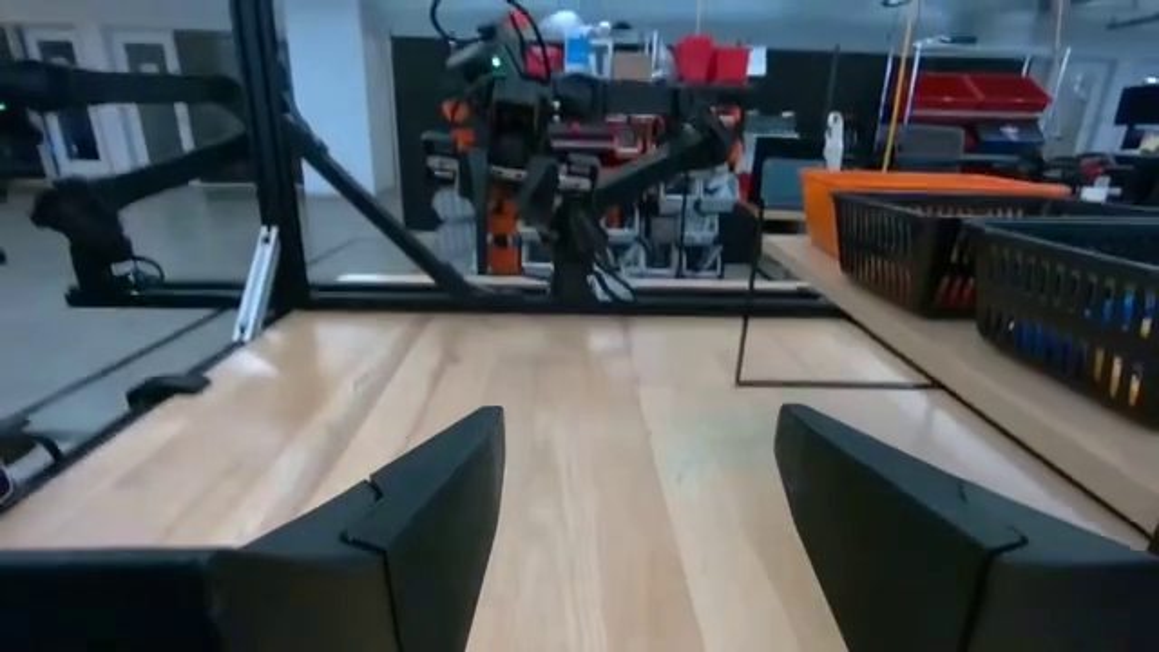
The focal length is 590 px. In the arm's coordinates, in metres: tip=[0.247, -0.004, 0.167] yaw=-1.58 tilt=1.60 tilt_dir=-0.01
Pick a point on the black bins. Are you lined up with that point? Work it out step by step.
Black bins: pixel (1069, 292)
Going straight down, the gripper lands: below the image
Error right in the image ≈ 0.167 m
Error up in the image ≈ 0.108 m
Image right, in the arm's axes = (cos(yaw), sin(yaw)) = (cos(-1.58), sin(-1.58)) = (-0.009, -1.000)
Image up, in the arm's axes = (-sin(yaw), cos(yaw)) = (1.000, -0.009)
Move = error right × image right + error up × image up = 0.167 × (-0.009, -1.000) + 0.108 × (1.000, -0.009) = (0.106, -0.168) m
New position = tip + move = (0.247, -0.004) + (0.106, -0.168) = (0.353, -0.172) m
Distance to move = √(0.106² + (-0.168)²) = 0.199 m
Lined up (within 0.02 m)? 0.199 ≥ 0.02, so no
